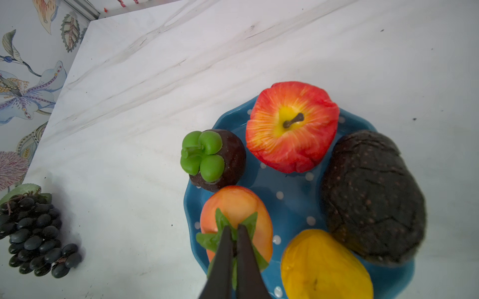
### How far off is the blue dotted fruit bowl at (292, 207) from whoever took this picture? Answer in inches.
6.3 in from the camera.

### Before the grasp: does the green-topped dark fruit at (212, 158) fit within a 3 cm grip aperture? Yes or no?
No

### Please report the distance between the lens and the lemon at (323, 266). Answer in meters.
The camera is 0.105 m from the lemon at (323, 266).

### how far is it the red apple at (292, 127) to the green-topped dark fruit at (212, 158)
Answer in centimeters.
About 6.7 cm apart.

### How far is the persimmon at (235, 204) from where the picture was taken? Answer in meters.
Around 0.110 m.

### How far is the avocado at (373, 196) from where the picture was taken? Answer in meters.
About 0.095 m.

